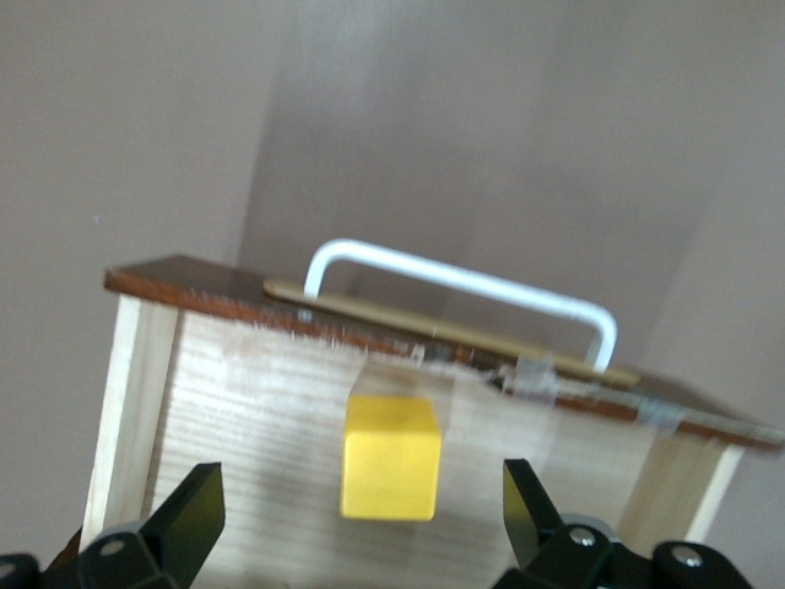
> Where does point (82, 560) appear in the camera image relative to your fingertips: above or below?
below
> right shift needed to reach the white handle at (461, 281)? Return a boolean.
true
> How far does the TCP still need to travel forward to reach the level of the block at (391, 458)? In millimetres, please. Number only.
69
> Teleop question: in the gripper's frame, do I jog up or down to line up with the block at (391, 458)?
down
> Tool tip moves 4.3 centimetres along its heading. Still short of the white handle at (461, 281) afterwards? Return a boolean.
true
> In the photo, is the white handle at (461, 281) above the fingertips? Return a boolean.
true
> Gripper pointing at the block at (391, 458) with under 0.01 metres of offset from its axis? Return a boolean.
false
